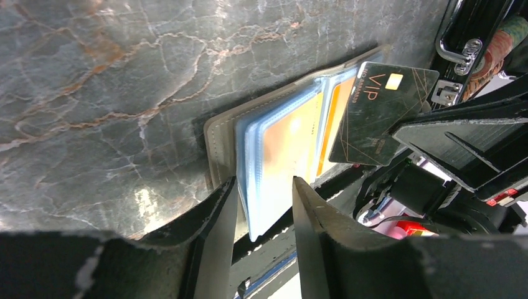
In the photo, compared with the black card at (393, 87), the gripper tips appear lower.
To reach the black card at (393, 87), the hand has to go right.
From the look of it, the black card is 7 inches from the camera.
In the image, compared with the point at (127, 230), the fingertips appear higher.
